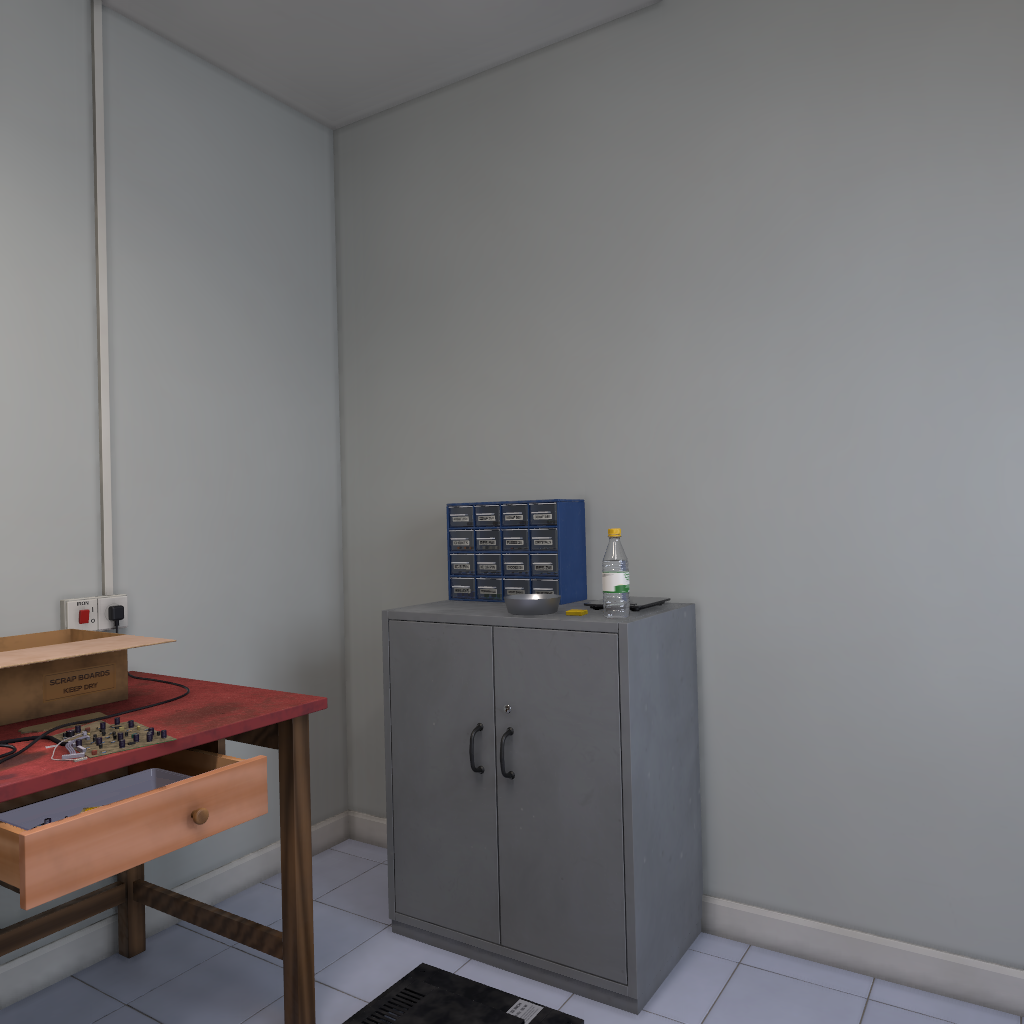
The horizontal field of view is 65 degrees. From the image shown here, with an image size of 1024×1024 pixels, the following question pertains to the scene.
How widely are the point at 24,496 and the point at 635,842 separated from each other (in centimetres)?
171.5

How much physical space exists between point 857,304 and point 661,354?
1.709 feet

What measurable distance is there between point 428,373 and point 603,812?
1531mm

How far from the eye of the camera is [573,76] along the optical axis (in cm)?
240.9

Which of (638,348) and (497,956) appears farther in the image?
(638,348)

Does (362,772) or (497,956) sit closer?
(497,956)

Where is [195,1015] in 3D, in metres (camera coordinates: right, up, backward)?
(-0.743, -1.181, -1.873)

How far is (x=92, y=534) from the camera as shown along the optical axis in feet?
7.046

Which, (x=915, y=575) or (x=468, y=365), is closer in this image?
(x=915, y=575)

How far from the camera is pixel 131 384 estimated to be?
2.254 meters

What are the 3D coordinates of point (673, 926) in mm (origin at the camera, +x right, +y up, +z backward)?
(407, -1046, -2014)

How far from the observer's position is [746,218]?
2.130 metres

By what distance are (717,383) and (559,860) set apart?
1.296 meters

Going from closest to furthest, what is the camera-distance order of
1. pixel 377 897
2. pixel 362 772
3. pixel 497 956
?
1. pixel 497 956
2. pixel 377 897
3. pixel 362 772

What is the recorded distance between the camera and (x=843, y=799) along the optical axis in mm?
2005

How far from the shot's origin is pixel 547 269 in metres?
2.460

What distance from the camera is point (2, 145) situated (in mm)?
1983

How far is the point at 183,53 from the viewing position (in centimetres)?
242.5

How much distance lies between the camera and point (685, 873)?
6.865ft

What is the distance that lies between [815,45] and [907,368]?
0.869 m

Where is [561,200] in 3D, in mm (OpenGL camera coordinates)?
(151, 949, -2433)

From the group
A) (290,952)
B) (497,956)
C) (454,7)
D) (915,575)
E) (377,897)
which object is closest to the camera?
(290,952)

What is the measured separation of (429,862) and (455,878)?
3.53 inches
